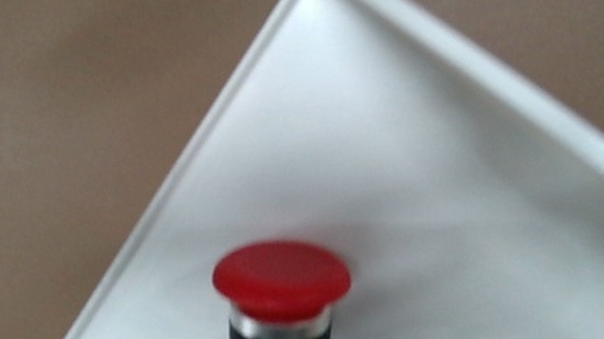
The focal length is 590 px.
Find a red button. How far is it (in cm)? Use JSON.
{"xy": [276, 280], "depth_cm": 16.8}
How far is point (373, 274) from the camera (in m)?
0.192
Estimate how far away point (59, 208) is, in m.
0.357
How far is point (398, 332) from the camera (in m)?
0.198
